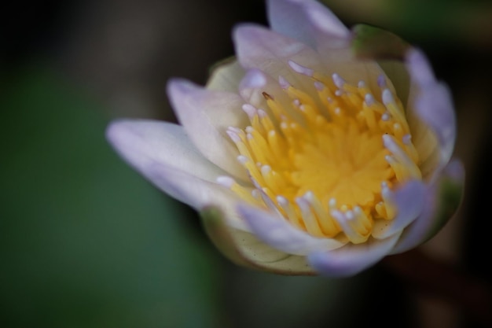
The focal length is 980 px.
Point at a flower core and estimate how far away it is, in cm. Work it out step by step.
Pixel: (326, 154)
Opposite edges: (236, 146), (417, 162)
Span in the image = sqrt((417 - 236)**2 + (162 - 146)**2) = 182 px
Actual span ~ 3.3 cm
Distance from the camera = focal length * actual span / span in the image = 980 * 3.3 / 182 = 17.8 cm
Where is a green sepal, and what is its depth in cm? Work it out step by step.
Pixel: (446, 204)
Opposite edges: (424, 241), (457, 179)
Span in the image = sqrt((457 - 424)**2 + (241 - 179)**2) = 70 px
Actual span ~ 1.1 cm
Distance from the camera = focal length * actual span / span in the image = 980 * 1.1 / 70 = 15.4 cm
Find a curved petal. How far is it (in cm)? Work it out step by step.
Pixel: (431, 102)
Opposite edges: (412, 49), (450, 157)
Span in the image = sqrt((450 - 412)**2 + (157 - 49)**2) = 114 px
Actual span ~ 1.7 cm
Distance from the camera = focal length * actual span / span in the image = 980 * 1.7 / 114 = 14.6 cm
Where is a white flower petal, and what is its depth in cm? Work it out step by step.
Pixel: (173, 164)
Opposite edges: (113, 122), (247, 229)
Span in the image = sqrt((247 - 113)**2 + (229 - 122)**2) = 171 px
Actual span ~ 3.0 cm
Distance from the camera = focal length * actual span / span in the image = 980 * 3.0 / 171 = 17.2 cm
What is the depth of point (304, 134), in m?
0.187
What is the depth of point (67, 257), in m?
0.233
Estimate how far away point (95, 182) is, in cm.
24.0
